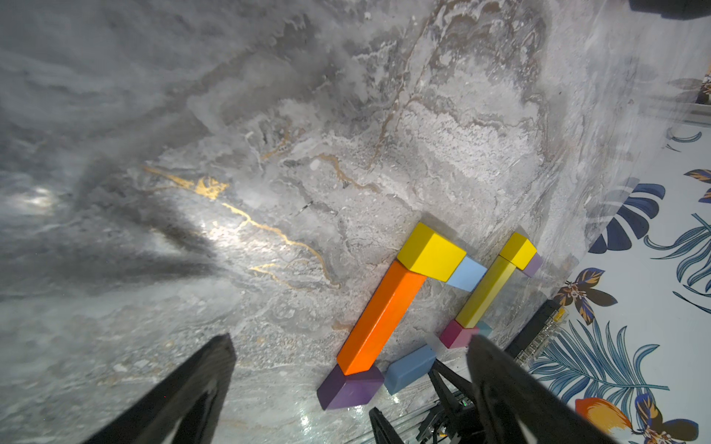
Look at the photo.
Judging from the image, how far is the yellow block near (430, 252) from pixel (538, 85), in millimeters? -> about 140 millimeters
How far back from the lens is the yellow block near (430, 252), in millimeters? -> about 172 millimeters
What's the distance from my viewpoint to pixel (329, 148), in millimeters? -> about 114 millimeters
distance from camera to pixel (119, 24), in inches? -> about 2.6 inches
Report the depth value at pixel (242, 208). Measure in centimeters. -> about 10.5 centimeters
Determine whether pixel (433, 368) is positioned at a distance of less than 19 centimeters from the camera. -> no
